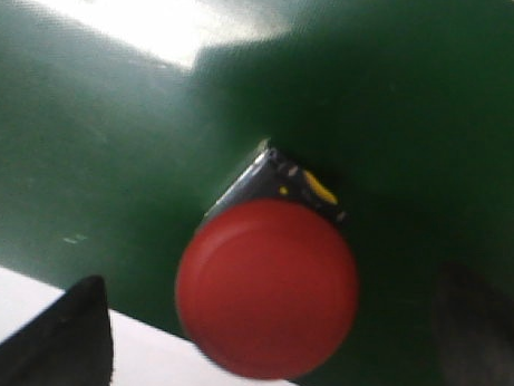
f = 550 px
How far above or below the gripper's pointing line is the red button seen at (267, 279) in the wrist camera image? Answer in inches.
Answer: Measured in the wrist cam image, the red button seen at (267, 279)'s vertical distance from the end effector's aim line is 0.3 in up.
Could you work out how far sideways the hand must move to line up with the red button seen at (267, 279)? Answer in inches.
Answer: For the fingers to line up with the red button seen at (267, 279), the hand should shift 0.1 in left.
